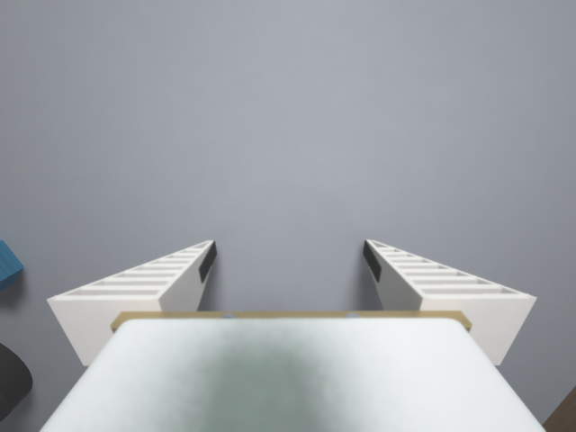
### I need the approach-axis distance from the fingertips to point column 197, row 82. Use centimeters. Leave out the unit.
0.7

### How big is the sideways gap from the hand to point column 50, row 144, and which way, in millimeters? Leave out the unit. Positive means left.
110

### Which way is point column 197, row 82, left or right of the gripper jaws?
left

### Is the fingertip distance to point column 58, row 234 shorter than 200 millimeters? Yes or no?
Yes.

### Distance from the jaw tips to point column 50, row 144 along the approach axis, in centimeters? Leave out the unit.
0.9

